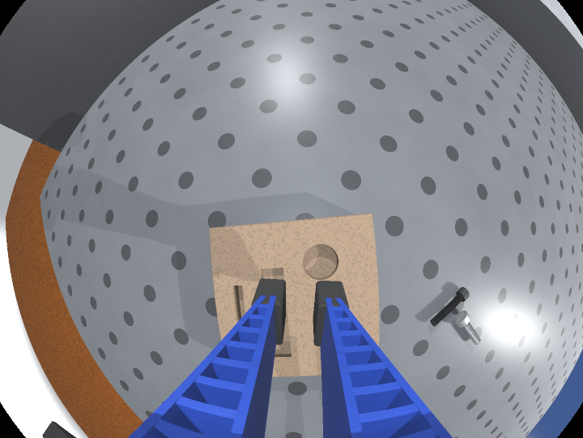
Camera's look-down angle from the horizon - 81 degrees
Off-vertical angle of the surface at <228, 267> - 90 degrees
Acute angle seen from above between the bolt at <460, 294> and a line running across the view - 33 degrees
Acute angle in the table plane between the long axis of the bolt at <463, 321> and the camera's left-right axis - 47 degrees
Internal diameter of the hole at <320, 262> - 2 cm
